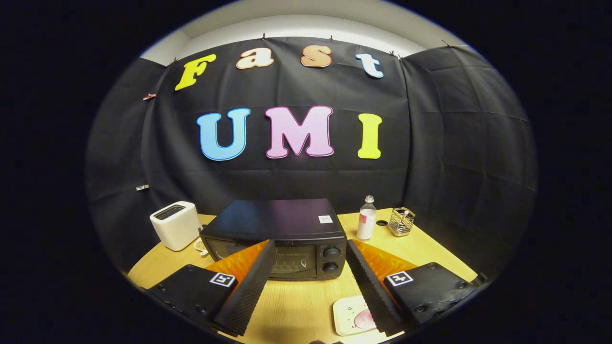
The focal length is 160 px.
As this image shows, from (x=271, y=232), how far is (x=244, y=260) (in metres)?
0.216

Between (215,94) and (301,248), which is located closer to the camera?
(301,248)

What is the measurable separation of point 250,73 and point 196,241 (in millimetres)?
1029

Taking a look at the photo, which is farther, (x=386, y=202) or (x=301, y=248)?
(x=386, y=202)

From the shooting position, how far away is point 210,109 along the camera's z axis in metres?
0.677

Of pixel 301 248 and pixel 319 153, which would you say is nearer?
pixel 301 248

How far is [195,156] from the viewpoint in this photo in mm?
705

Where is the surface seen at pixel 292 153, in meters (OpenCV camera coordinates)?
(-0.093, -0.154, 0.824)

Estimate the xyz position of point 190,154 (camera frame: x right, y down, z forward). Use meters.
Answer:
(-0.678, -0.157, 0.688)

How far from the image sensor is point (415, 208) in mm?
971

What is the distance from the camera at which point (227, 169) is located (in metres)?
0.764

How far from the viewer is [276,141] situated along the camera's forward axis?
2.611 ft

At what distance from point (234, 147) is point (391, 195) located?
1.071m

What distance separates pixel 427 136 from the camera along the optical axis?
0.849 meters

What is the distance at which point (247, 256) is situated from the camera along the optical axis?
105 millimetres

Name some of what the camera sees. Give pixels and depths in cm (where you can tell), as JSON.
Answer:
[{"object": "food", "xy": [364, 319]}, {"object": "wooden table", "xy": [291, 305]}, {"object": "bottle", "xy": [366, 219], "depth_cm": 52.6}, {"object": "white toaster", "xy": [175, 224]}, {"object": "small pale plate", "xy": [345, 313]}, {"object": "toaster oven", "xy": [275, 239]}]

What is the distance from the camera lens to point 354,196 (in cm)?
94.2

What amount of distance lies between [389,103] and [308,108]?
612mm
